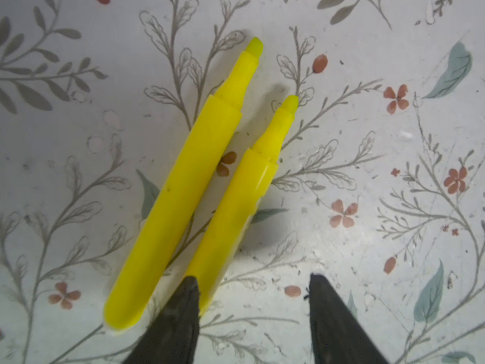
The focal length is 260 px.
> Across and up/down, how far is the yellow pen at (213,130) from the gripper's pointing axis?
1.8 cm to the left, 5.0 cm up.
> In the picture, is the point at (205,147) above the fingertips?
Yes.
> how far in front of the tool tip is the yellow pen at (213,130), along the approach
2.5 cm.
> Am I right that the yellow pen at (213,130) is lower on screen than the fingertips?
No.
